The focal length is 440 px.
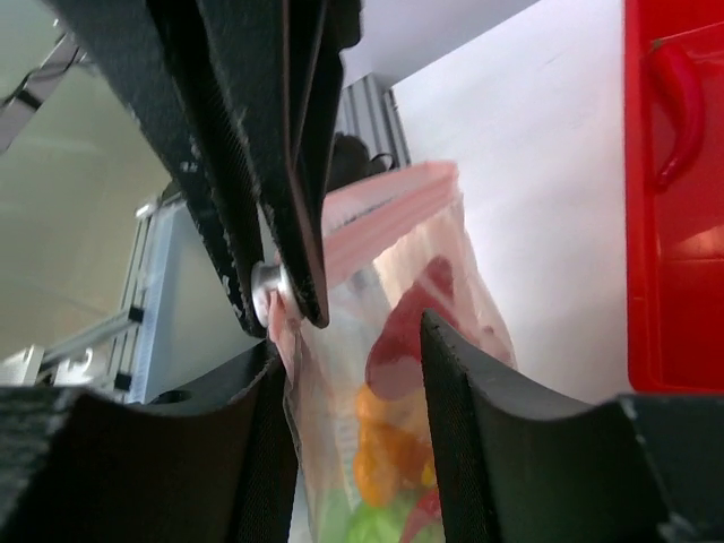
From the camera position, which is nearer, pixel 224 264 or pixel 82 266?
pixel 224 264

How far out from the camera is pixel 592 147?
472 millimetres

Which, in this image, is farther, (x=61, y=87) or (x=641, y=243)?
(x=61, y=87)

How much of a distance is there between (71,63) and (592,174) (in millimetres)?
698

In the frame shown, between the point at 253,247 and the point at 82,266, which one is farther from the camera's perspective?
the point at 82,266

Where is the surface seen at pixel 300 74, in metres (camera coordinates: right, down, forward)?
(-0.015, -0.047, 0.102)

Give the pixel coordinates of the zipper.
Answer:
[380, 214]

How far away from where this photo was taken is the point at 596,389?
37.0 centimetres

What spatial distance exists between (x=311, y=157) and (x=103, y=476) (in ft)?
0.32

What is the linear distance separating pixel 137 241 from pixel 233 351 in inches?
16.65

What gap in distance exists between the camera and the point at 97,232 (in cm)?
111.9

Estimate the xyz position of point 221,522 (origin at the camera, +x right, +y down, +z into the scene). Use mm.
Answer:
(-24, 41, 73)

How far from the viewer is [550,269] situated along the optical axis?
43.8 cm

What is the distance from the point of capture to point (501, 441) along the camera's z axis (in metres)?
0.06

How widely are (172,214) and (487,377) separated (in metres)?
0.88

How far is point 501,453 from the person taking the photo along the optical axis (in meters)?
0.06

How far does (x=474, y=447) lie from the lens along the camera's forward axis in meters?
0.08

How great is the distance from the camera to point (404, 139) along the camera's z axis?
63.0 cm
